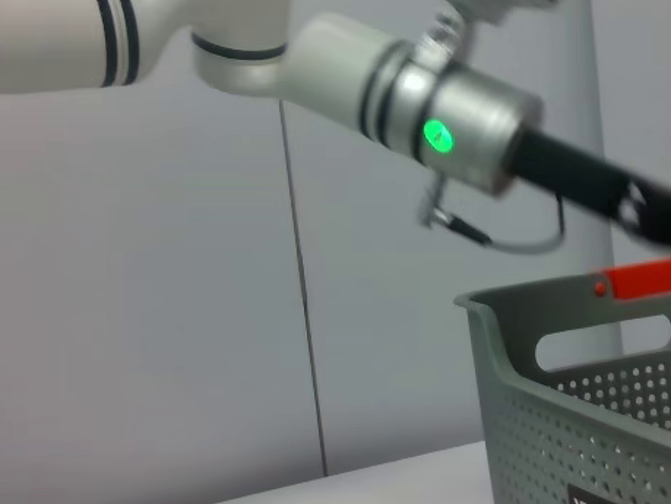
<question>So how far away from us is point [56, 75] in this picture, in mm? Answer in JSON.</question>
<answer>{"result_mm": 510}</answer>
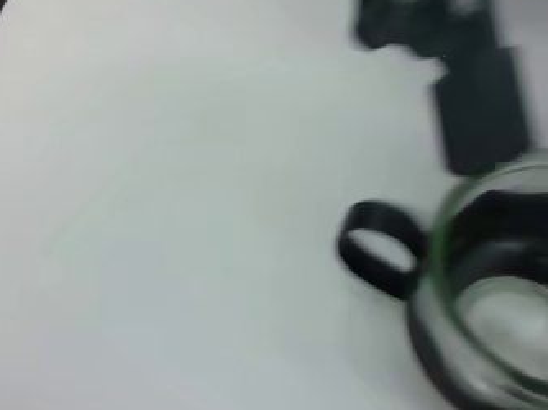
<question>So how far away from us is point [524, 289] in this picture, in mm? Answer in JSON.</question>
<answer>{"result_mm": 310}</answer>
